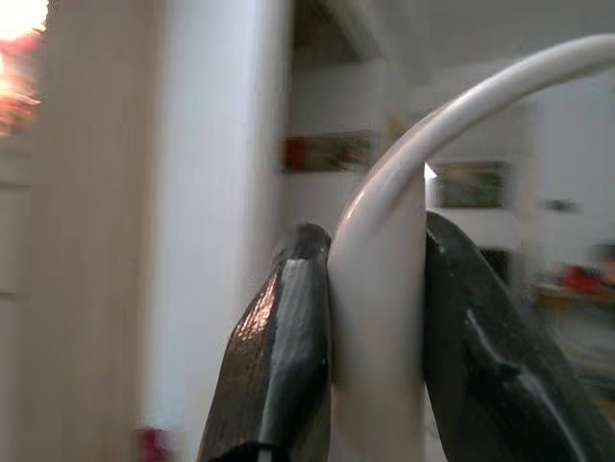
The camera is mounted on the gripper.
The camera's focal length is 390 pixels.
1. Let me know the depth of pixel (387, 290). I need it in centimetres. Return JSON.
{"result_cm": 7.0}
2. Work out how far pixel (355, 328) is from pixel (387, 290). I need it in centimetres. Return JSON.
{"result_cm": 1.0}
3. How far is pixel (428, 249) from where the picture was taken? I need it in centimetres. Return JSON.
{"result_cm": 7.3}
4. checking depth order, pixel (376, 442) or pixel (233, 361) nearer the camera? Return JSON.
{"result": "pixel (233, 361)"}
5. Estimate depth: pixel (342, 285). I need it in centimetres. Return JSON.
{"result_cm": 7.2}
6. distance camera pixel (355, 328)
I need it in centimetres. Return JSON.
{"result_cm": 7.3}
